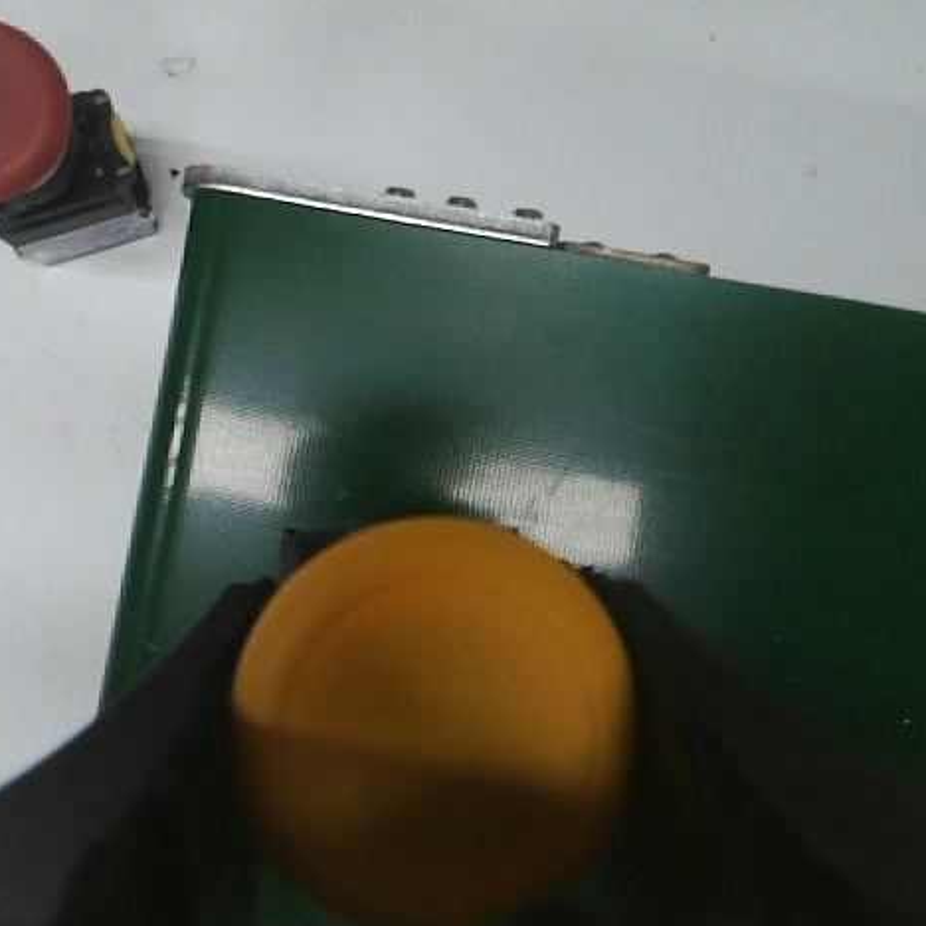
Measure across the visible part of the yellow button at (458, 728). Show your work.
Actual size ≈ 4.0 cm
Opposite edges: (236, 728), (632, 728)
Size in pixels = 632 - 236 = 396 px
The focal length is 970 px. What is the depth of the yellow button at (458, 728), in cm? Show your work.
Distance = focal length * actual size / size in pixels = 970 * 4.0 / 396 = 9.8 cm
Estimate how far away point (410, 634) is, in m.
0.097
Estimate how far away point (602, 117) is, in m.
0.277
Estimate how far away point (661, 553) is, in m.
0.203
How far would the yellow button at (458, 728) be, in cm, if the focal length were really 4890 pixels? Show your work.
Distance = focal length * actual size / size in pixels = 4890 * 4.0 / 396 = 49.4 cm
